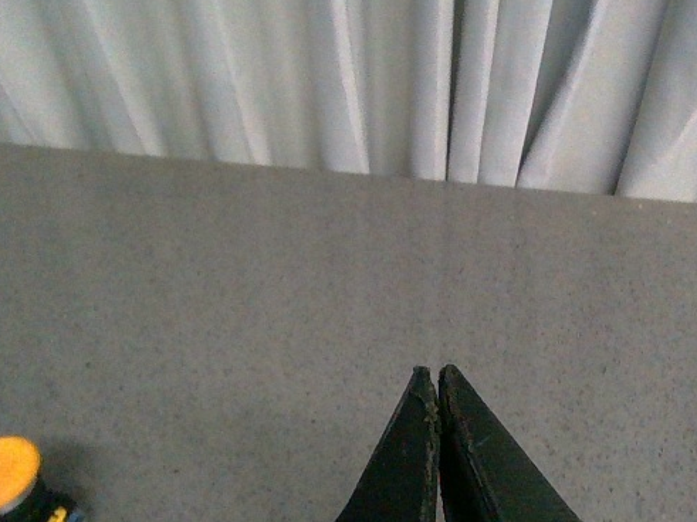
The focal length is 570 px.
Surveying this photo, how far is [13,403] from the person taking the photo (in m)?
0.39

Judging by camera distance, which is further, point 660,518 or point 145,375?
point 145,375

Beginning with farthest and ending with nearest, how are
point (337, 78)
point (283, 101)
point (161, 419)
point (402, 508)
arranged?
point (283, 101) → point (337, 78) → point (161, 419) → point (402, 508)

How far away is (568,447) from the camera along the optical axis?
330 millimetres

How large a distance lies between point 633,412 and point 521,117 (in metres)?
0.30

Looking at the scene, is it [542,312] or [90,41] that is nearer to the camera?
[542,312]

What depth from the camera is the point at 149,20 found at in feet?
2.03

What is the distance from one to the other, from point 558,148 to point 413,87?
15.6 centimetres

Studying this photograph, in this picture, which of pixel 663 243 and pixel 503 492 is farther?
pixel 663 243

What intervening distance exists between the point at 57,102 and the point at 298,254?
0.43 m

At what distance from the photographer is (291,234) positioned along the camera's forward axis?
54.5cm

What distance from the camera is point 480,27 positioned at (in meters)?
0.49

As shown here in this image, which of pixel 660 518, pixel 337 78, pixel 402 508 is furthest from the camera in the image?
pixel 337 78

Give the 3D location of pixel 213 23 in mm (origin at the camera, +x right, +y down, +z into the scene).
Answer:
(-134, -238, 573)

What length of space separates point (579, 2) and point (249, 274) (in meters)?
0.36

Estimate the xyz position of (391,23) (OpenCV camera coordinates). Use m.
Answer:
(0.041, -0.229, 0.540)

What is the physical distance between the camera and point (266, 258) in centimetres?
51.3

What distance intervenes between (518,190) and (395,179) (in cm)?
13.4

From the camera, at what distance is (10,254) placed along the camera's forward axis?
543 mm

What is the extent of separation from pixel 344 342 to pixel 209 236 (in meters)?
0.20

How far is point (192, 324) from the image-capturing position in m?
0.45

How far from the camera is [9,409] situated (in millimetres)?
388

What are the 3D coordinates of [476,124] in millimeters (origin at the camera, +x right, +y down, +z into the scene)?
(126, -135, 549)
